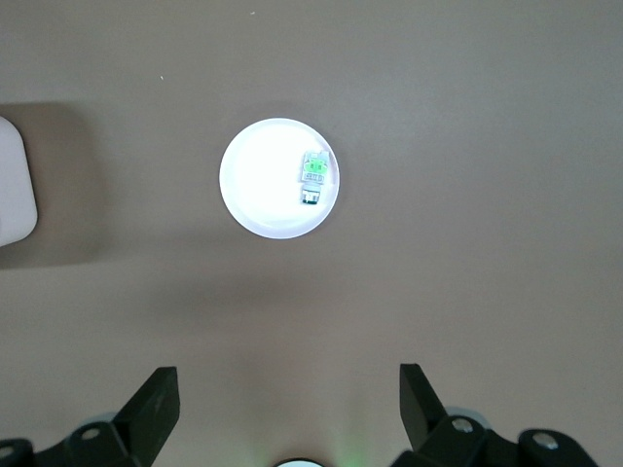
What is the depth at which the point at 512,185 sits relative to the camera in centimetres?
59.6

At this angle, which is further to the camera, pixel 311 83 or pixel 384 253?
pixel 384 253

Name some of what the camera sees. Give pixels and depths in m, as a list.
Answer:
- white lidded box (11, 185): 0.535 m
- pink plate (255, 189): 0.594 m

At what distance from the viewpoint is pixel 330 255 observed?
2.024 ft

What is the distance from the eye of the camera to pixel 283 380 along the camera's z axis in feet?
2.158

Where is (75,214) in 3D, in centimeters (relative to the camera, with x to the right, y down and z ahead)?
(-38.6, -3.3, 60.5)

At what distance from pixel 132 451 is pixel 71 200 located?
605 mm

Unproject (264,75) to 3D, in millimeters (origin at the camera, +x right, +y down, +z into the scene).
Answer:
(-75, -241, 567)

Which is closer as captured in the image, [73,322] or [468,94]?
[468,94]

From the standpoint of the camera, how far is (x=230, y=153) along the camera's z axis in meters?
0.575

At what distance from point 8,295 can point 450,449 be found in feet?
2.524

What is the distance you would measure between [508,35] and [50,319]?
0.867 metres

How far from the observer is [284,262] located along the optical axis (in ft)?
2.031

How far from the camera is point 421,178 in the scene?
59.4cm

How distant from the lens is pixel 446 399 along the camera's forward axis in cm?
66.4

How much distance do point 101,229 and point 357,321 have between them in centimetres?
44.9

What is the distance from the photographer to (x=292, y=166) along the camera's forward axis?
23.11 inches

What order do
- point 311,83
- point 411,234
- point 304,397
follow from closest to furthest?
point 311,83 → point 411,234 → point 304,397
